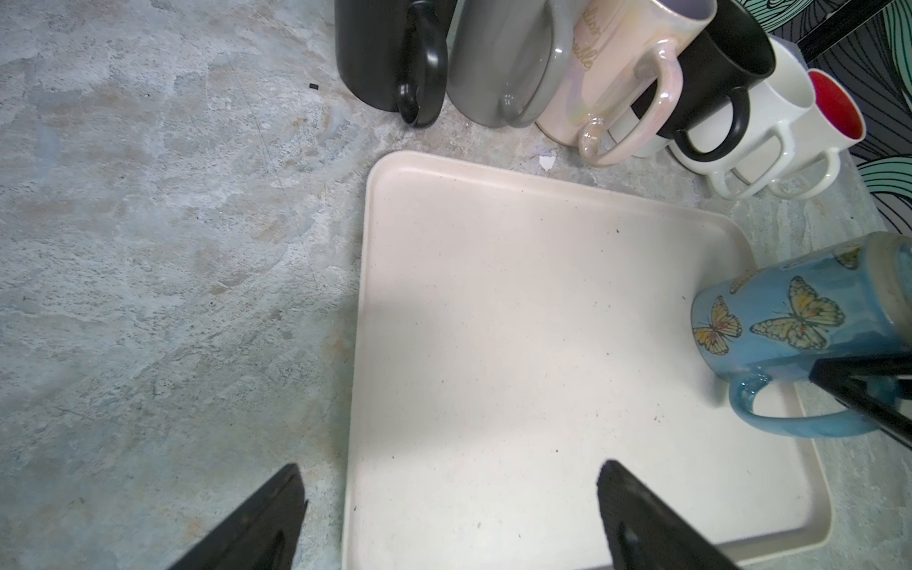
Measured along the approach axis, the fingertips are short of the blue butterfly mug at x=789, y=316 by 12.3 centimeters.
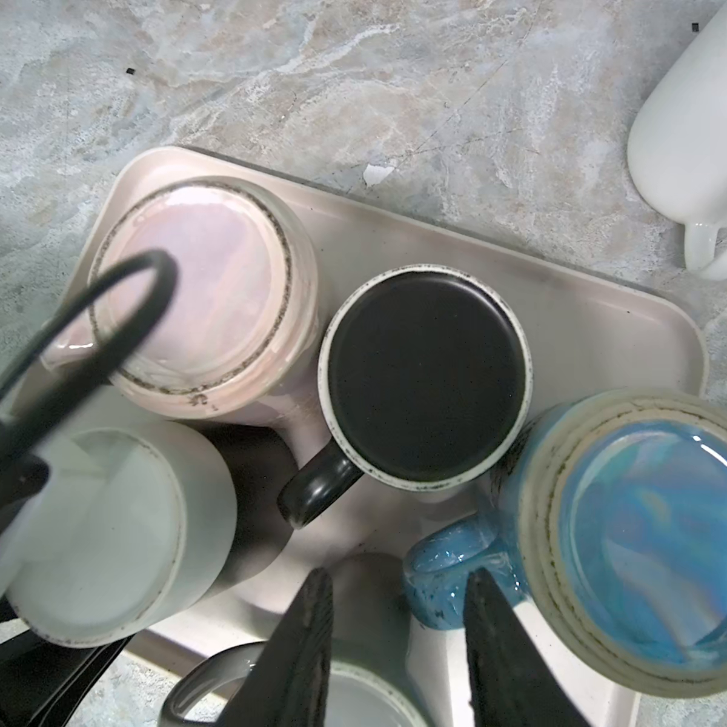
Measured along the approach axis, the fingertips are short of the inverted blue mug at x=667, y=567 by 2.2 centimeters.
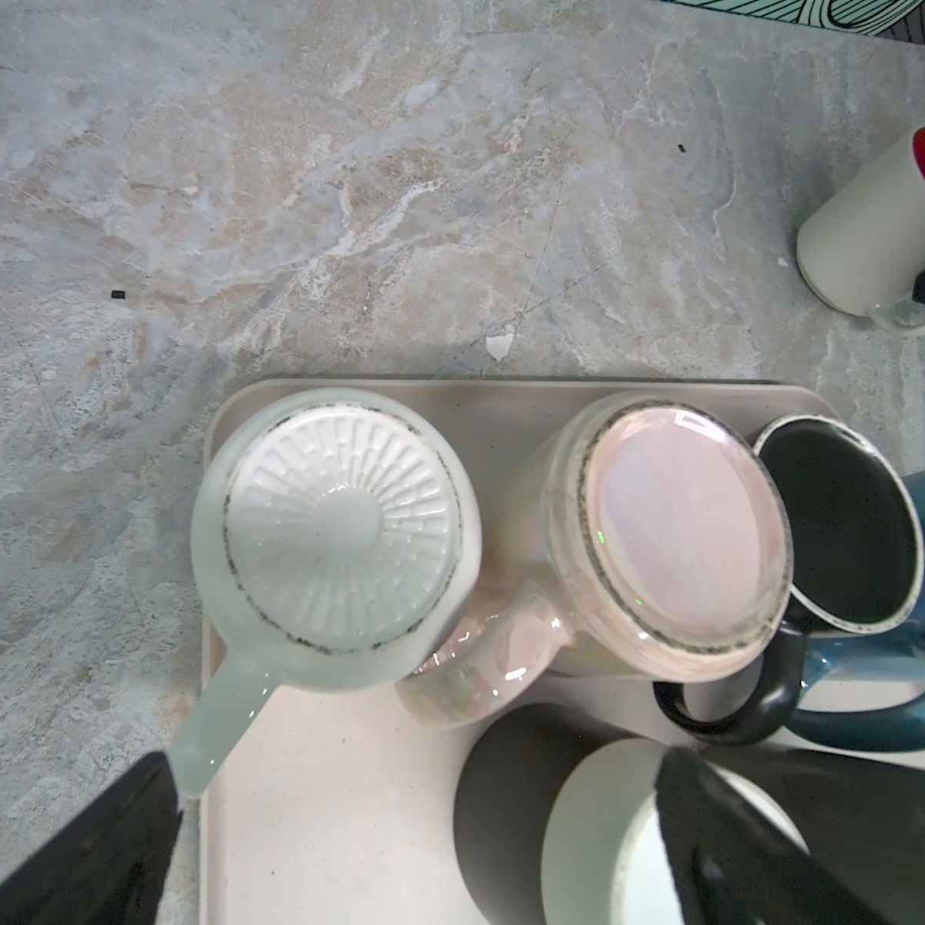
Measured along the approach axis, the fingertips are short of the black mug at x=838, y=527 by 10.7 centimeters.
